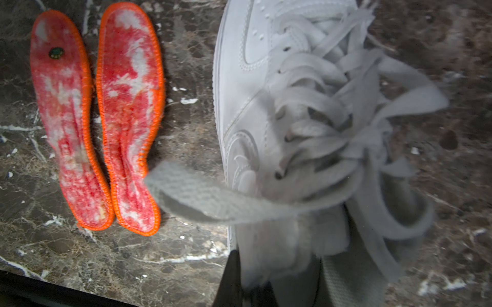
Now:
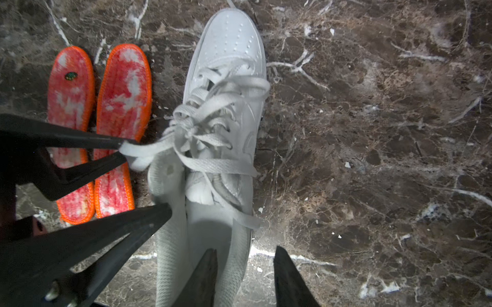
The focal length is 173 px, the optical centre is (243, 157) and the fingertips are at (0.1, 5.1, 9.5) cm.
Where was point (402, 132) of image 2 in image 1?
[490, 106]
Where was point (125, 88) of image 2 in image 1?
[128, 66]
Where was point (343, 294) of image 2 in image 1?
[399, 291]
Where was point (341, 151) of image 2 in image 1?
[408, 134]
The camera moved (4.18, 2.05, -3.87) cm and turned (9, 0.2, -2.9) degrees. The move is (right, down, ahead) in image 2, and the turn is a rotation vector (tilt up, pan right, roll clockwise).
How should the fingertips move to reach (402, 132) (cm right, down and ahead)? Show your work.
Same point in image 1: (490, 106)
Lens distortion: small
Without the rotation = (490, 106) rotated by (-9, -0.2, 2.9) degrees = (483, 147)
Disparity in x = 483 - 402 = 81 px
Pixels from centre = 483 - 243 = 240 px
Depth = (focal length * move right - pixels from centre * move ahead) / disparity = (173 * 4.18 - 240 * (-3.87)) / 81 = (723.14 - (-928.8)) / 81 = 1651.94 / 81 = 20.4 cm
Right of the camera ≈ 18.8 cm
Down from the camera ≈ -2.8 cm
From the fingertips = (right, down, depth) - fingertips = (18.8, -2.8, 20.4) - (0.1, 5.1, 9.5) = (18.7, -7.9, 10.9) cm
Between the fingers? no
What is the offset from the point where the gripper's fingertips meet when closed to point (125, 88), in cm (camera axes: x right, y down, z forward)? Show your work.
Same point in image 1: (128, 66)
Lens distortion: small
Without the rotation = (128, 66) rotated by (-9, -0.2, 2.9) degrees = (139, 93)
Disparity in x = 139 - 125 = 14 px
Pixels from centre = 139 - 243 = -104 px
Depth = (focal length * move right - pixels from centre * move ahead) / disparity = (173 * 4.18 - (-104) * (-3.87)) / 14 = (723.14 - 402.48) / 14 = 320.66 / 14 = 22.9 cm
Right of the camera ≈ -15.7 cm
Down from the camera ≈ -8.6 cm
From the fingertips = (right, down, depth) - fingertips = (-15.7, -8.6, 22.9) - (0.1, 5.1, 9.5) = (-15.8, -13.7, 13.4) cm
Between the fingers? no
